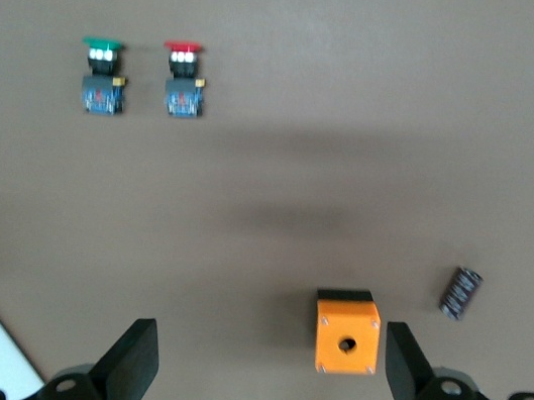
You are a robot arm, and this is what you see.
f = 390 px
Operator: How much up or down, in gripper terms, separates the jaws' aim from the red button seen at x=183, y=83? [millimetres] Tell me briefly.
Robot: I'd say 143mm up.
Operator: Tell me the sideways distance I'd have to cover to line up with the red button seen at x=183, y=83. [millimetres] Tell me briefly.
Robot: Approximately 113mm left.
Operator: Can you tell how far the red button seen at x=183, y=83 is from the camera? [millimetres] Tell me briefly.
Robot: Roughly 417mm from the viewpoint.
